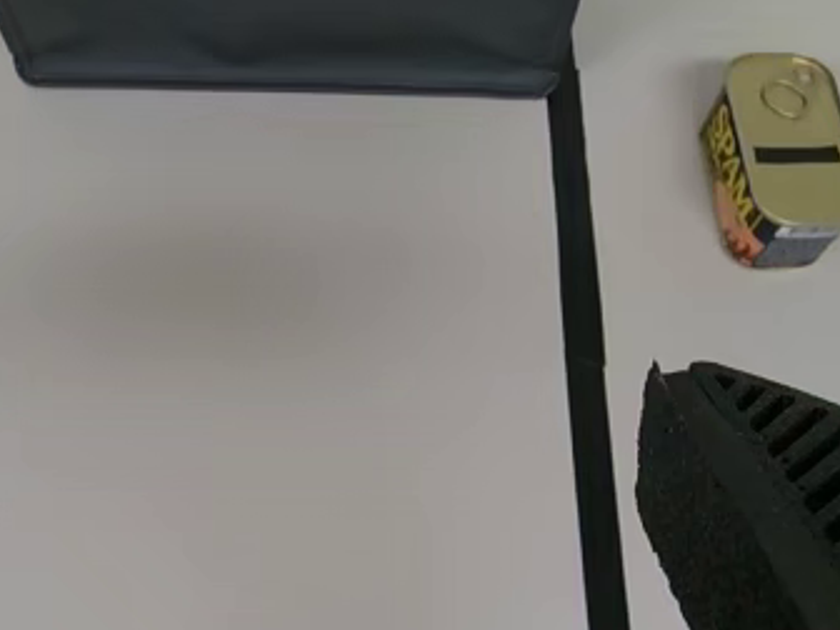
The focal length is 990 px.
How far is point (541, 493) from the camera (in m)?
0.446
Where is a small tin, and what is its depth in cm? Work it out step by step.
Pixel: (781, 151)
Edges: (755, 56), (808, 264)
Span in pixels = √((808 - 755)² + (264 - 56)²) = 215 px
True span ≈ 10.9 cm
Depth = focal length · true span / span in pixels = 990 · 10.9 / 215 = 50.2 cm
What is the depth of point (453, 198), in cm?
51.3
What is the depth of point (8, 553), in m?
0.432
